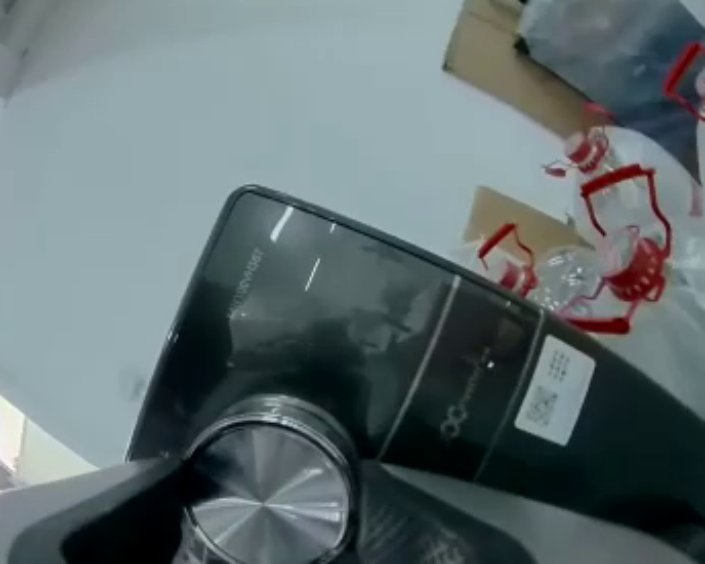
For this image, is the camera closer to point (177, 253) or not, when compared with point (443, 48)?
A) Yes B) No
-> A)
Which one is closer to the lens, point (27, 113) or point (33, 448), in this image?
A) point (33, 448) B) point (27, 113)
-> B)
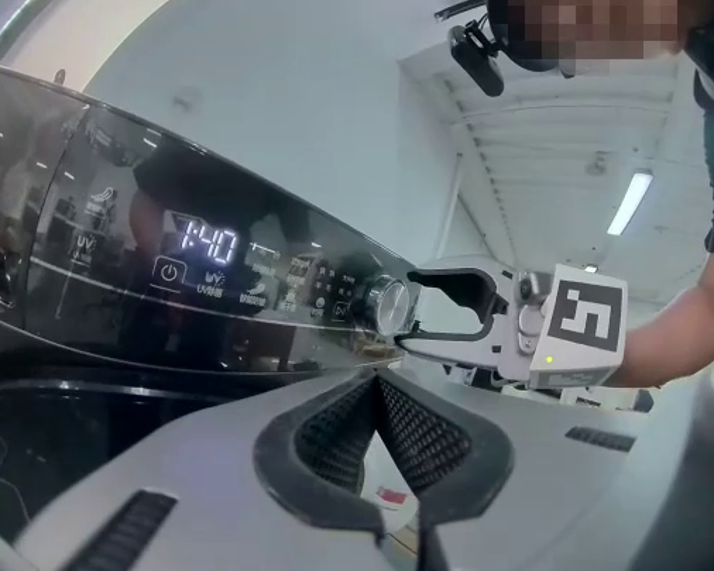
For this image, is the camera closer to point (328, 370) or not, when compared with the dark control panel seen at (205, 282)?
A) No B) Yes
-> A)
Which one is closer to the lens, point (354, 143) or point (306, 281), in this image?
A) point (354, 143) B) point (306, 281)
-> B)
